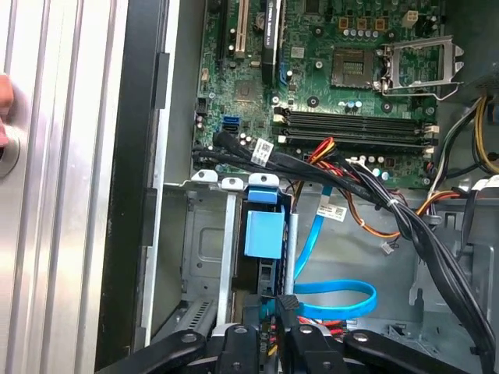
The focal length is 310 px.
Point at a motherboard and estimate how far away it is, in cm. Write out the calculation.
Location: (295, 70)
Edge pixels: (198, 82), (436, 95)
Apparent span = √((436 - 198)² + (95 - 82)²) = 238 px
True span ≈ 23.6 cm
Distance from the camera = focal length × true span / apparent span = 310 × 23.6 / 238 = 30.7 cm
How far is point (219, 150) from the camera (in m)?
0.282
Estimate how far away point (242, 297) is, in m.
0.182
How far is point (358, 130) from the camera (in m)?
0.308
